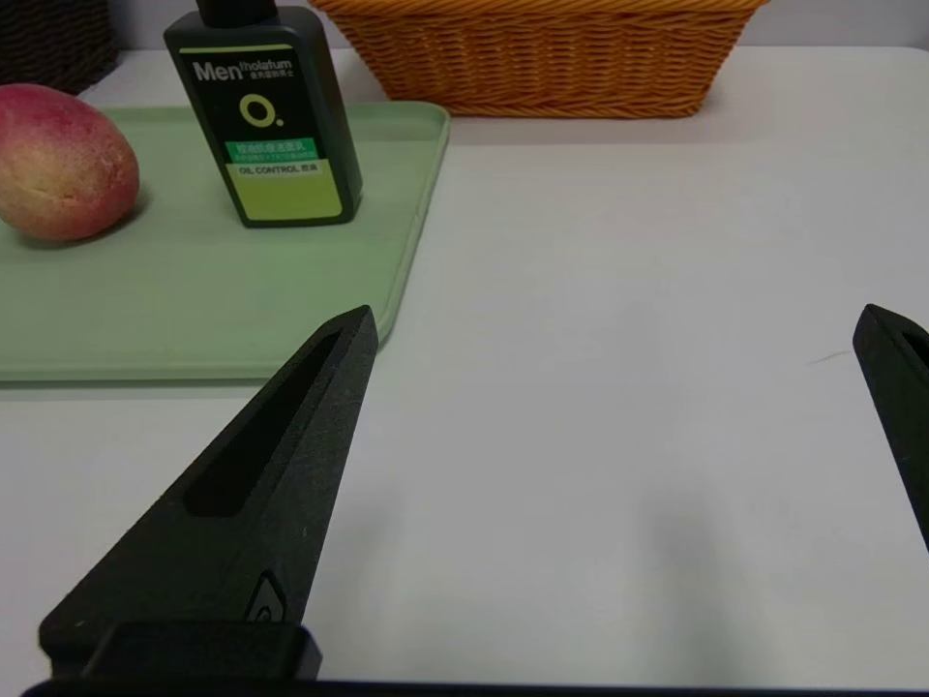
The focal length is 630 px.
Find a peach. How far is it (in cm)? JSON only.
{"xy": [48, 161], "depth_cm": 30.2}
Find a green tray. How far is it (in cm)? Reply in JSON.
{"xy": [187, 298], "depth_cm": 29.9}
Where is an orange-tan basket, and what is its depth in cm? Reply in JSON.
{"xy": [616, 59], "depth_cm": 40.7}
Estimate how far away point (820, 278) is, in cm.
31.0
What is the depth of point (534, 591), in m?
0.194
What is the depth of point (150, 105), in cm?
48.2
